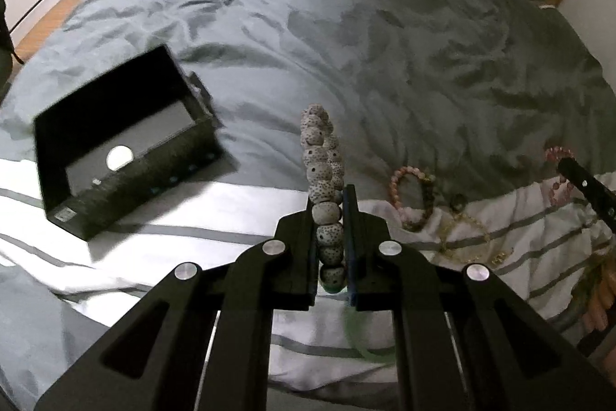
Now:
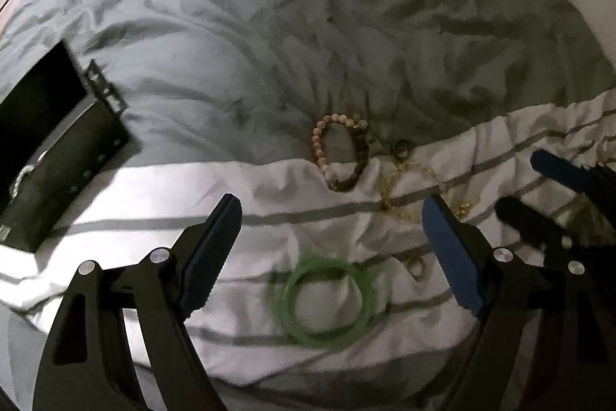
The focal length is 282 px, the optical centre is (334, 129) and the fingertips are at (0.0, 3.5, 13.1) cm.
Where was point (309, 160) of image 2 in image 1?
[389, 202]
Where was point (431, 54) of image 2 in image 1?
[487, 123]
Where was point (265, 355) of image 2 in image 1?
[330, 364]
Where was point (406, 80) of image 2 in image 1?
[467, 144]
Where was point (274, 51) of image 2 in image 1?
[363, 103]
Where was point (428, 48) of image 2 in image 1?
[485, 117]
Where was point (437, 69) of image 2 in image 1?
[491, 137]
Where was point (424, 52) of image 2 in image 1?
[481, 120]
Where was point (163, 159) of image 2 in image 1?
[262, 182]
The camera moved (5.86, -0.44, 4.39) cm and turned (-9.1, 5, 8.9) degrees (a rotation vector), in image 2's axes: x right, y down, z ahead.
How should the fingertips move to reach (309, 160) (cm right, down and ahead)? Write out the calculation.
Same point in image 1: (389, 202)
Lens distortion: small
With the camera's turn undone = (389, 202) rotated by (9.1, -5, -8.9) degrees = (370, 148)
Disparity in x = 370 - 309 = 61 px
Pixels from centre = 370 - 334 = 36 px
Depth = (focal length * move right - pixels from centre * move ahead) / disparity = (282 * 5.86 - 36 * 4.39) / 61 = (1652.52 - 158.04) / 61 = 1494.48 / 61 = 24.5 cm
Right of the camera = (x - centre x) * depth / focal length = (309 - 334) * 24.5 / 282 = -2.2 cm
Down from the camera = (y - centre y) * depth / focal length = (160 - 129) * 24.5 / 282 = 2.7 cm
From the fingertips = (right, down, depth) - fingertips = (-2.2, 2.7, 24.5) - (0.0, 3.5, 13.1) = (-2.2, -0.8, 11.4) cm
Would the fingertips close on that exact spot? no
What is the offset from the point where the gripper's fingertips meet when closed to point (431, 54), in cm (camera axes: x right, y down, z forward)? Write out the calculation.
Same point in image 1: (487, 123)
Lens distortion: too large to triangulate
Estimated depth: about 32.3 cm
Right of the camera: about 11.9 cm
Down from the camera: about -9.2 cm
From the fingertips = (right, down, depth) - fingertips = (11.9, -9.2, 32.3) - (0.0, 3.5, 13.1) = (11.9, -12.7, 19.2) cm
Would the fingertips close on that exact spot? no
